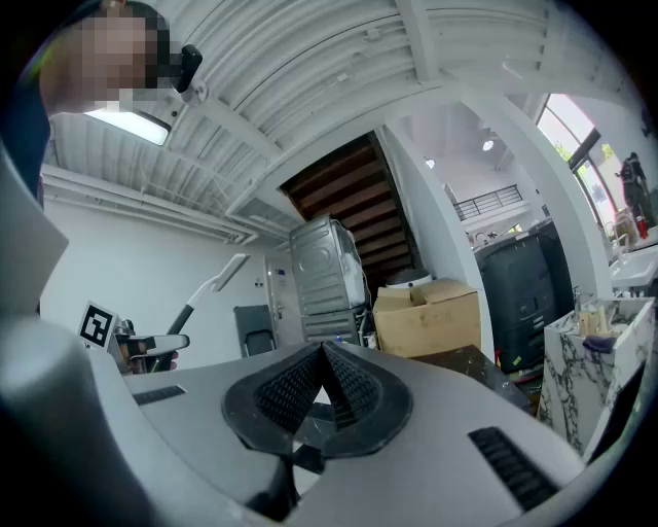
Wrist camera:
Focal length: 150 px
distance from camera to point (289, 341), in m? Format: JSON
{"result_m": 2.68}
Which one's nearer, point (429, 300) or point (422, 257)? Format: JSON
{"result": "point (429, 300)"}
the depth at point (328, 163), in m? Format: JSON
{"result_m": 1.65}
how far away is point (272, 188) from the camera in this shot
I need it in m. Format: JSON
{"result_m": 1.70}
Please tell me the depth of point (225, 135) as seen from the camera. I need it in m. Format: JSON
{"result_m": 1.10}
